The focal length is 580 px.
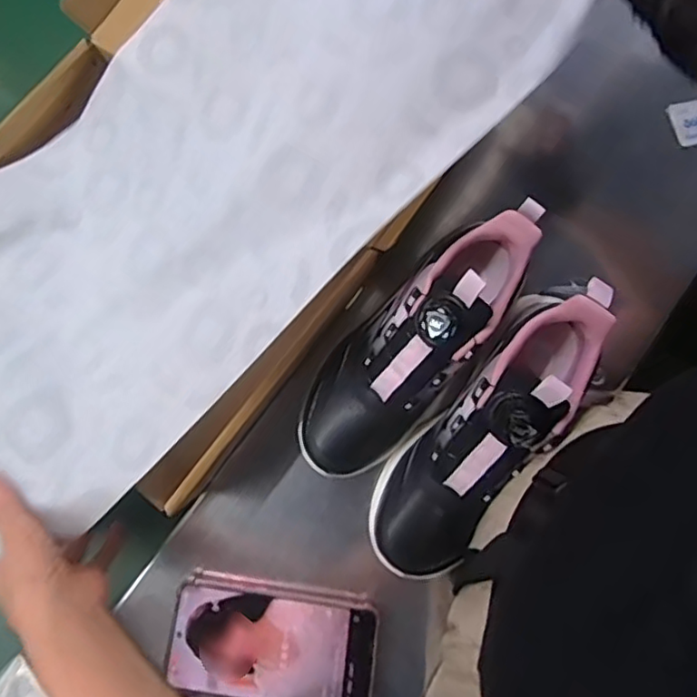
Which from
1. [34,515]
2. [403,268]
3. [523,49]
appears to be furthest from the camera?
[403,268]

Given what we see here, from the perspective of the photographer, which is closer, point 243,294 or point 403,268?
point 243,294

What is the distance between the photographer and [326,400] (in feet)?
1.585

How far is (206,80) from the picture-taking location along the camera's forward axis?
0.442 m

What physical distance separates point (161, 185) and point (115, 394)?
0.164m

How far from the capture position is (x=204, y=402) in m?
0.419

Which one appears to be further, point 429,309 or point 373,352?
point 373,352

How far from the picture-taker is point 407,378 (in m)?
0.454

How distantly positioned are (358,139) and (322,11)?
106 millimetres

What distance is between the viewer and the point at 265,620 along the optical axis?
1.683 ft

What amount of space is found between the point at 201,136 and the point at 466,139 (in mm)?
209

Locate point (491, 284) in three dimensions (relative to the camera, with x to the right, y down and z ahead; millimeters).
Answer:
(122, -57, 495)

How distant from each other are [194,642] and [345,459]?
0.612 ft

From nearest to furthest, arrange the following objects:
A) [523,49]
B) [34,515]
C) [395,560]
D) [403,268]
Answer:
[523,49] < [34,515] < [395,560] < [403,268]

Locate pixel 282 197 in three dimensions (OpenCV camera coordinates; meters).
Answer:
(-0.049, -0.114, 0.422)

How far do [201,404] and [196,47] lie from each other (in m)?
0.286

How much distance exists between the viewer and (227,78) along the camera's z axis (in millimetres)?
432

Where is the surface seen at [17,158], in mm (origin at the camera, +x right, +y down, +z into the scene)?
(-286, -165, 483)

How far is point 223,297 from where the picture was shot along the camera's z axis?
0.430 m

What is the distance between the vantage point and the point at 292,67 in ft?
1.347

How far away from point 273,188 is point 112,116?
0.177m

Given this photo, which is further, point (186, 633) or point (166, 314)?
point (186, 633)

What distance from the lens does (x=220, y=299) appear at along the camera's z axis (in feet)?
1.410
